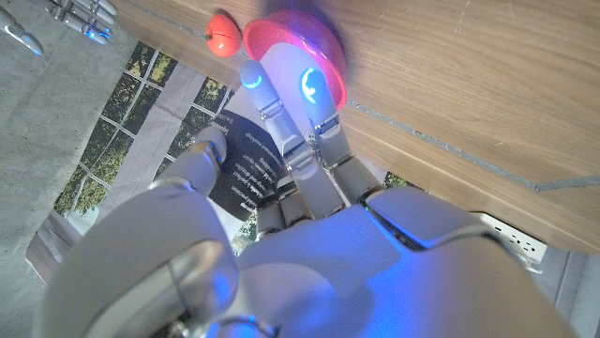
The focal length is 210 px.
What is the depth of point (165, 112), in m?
0.788
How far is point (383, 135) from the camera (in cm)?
42.8
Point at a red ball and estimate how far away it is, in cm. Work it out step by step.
Pixel: (223, 33)
Opposite edges: (207, 44), (237, 26)
Apparent size = √((237 - 207)² + (44 - 26)²) = 35 px
True size ≈ 5.7 cm
Depth = focal length · true size / apparent size = 210 · 5.7 / 35 = 34.2 cm
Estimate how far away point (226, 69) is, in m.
0.600
